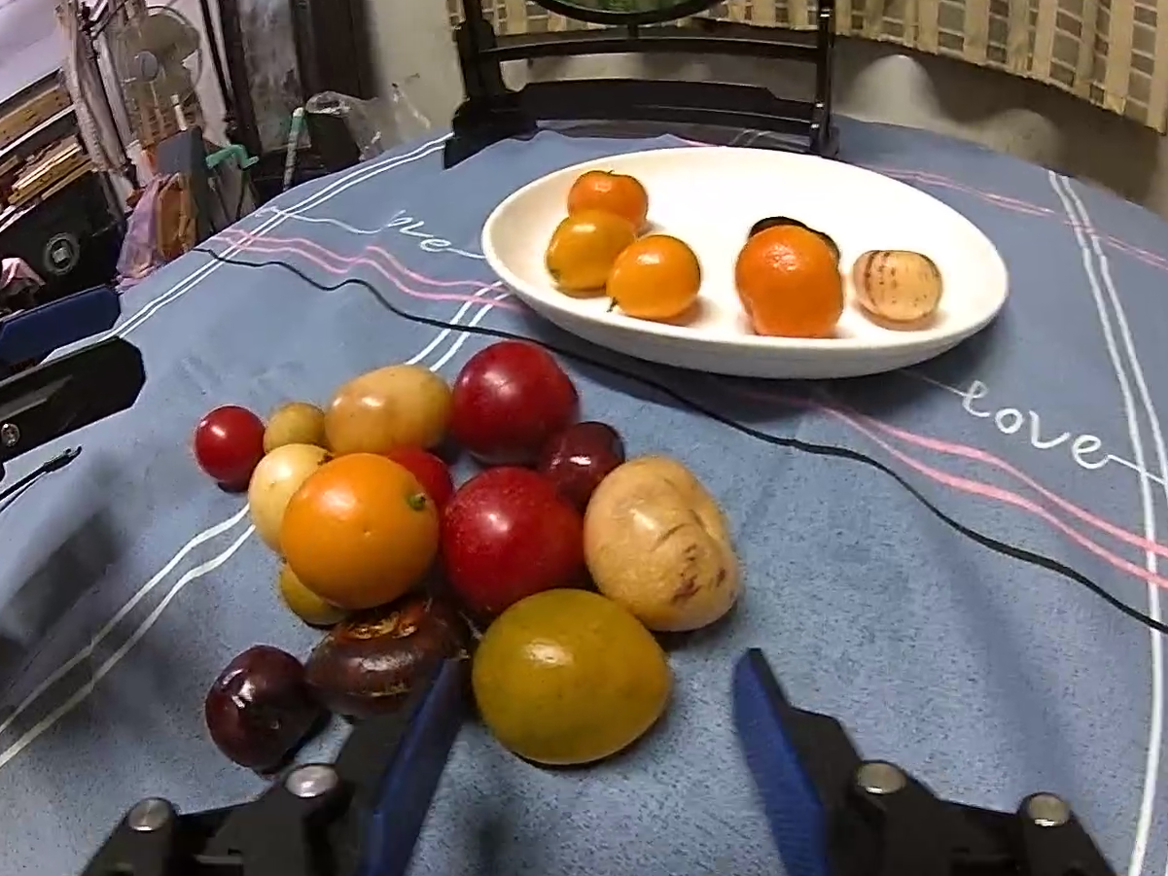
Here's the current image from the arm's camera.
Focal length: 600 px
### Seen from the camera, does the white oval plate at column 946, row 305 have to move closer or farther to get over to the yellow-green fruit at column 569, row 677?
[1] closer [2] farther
1

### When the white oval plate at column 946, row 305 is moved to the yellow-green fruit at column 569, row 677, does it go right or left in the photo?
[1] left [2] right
1

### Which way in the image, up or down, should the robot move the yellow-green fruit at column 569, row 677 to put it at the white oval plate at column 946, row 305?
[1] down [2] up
2

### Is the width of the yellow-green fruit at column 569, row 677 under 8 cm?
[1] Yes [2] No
1

